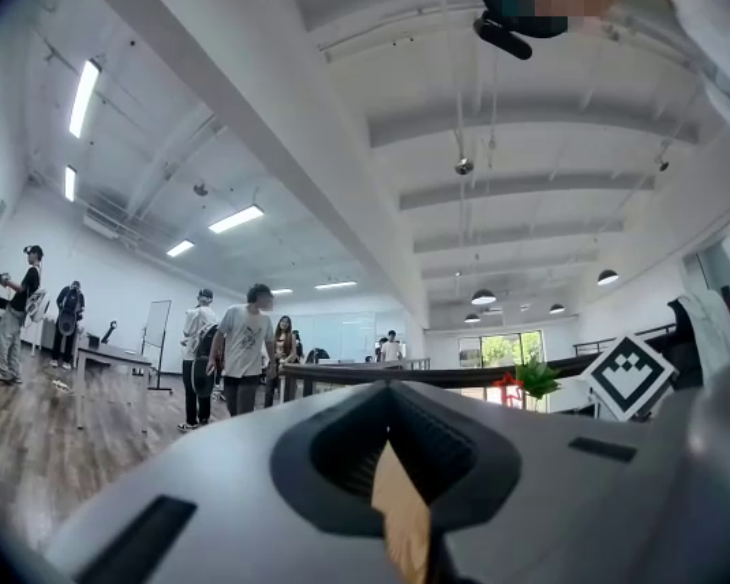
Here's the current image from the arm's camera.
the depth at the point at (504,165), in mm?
Somewhere near 2524 mm.
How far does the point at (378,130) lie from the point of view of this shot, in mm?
About 2235 mm.
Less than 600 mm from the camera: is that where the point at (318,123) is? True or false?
False
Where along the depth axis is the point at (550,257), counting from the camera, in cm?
About 473.6 cm from the camera.
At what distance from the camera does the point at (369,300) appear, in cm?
About 633.9 cm from the camera.
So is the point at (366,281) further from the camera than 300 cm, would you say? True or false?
True
